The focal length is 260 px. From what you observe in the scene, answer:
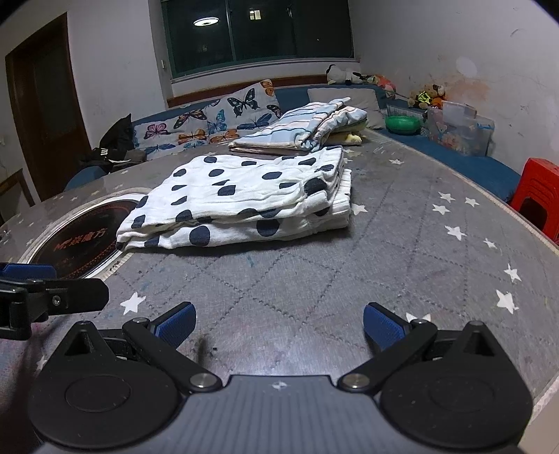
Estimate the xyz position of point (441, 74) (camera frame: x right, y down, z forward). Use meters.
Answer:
(1.209, -1.242, 1.348)

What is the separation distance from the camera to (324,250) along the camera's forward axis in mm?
220

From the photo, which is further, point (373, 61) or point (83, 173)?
point (373, 61)

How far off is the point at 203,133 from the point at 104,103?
99.8cm

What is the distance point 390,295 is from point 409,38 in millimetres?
2382

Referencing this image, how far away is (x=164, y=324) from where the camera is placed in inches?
3.82

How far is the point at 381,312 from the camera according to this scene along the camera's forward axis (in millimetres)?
114

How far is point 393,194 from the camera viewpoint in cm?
28.9

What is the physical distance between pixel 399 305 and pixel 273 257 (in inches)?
4.35

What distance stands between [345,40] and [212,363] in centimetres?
329.1

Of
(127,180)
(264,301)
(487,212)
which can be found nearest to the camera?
(264,301)

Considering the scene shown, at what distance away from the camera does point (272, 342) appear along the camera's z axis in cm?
15.5

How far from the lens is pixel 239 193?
232 mm

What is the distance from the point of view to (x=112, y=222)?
0.332 metres

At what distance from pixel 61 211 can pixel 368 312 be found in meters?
0.612

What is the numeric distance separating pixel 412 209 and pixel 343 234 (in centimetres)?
9.5

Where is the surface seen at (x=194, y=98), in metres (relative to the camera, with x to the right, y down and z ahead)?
(-0.768, -1.301, 2.016)

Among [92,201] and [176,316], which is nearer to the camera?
[176,316]

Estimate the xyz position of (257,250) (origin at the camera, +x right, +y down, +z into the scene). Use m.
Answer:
(-0.019, 0.008, 0.232)

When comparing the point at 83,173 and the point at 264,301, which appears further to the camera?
the point at 83,173

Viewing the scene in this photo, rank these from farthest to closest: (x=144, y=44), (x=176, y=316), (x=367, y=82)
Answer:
(x=367, y=82) → (x=144, y=44) → (x=176, y=316)

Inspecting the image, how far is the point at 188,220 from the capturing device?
23.0 centimetres

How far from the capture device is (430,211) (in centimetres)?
25.2
